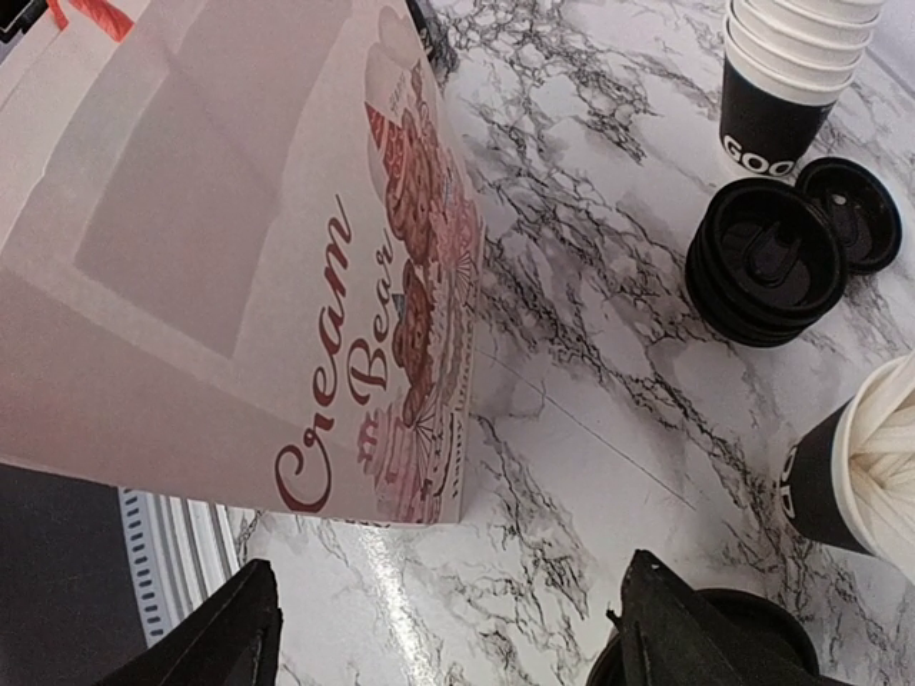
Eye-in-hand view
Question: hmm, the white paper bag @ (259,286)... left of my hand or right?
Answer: Left.

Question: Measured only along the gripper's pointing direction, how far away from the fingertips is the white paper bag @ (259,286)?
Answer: 1.2 in.

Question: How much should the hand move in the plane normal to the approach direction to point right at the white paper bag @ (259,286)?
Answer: 1.5 in left; 2.2 in up.

